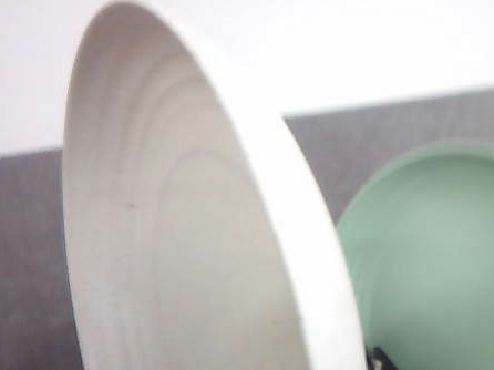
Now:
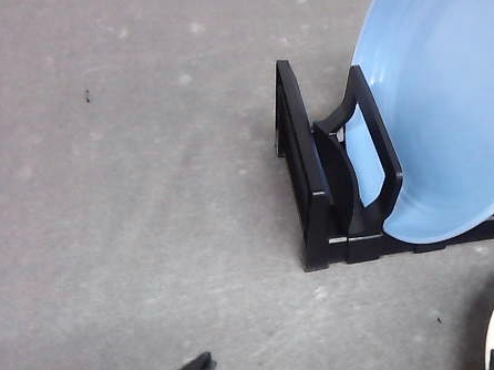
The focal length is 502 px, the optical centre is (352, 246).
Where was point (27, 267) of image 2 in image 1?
out of view
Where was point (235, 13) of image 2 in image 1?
out of view
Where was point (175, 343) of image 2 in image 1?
out of view
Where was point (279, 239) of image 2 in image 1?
out of view
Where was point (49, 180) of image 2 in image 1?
out of view
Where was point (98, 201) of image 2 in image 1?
out of view
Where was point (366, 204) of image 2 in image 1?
out of view
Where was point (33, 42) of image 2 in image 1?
out of view
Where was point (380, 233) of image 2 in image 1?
out of view
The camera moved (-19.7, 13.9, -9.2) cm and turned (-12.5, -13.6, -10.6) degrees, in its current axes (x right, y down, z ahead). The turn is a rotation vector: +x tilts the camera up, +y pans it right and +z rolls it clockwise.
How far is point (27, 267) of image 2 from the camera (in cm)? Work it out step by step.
In image 1: out of view, so can't triangulate
Depth by eye ~ 32.0 cm
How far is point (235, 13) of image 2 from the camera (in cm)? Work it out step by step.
In image 1: out of view, so can't triangulate
Depth by eye ~ 50.3 cm
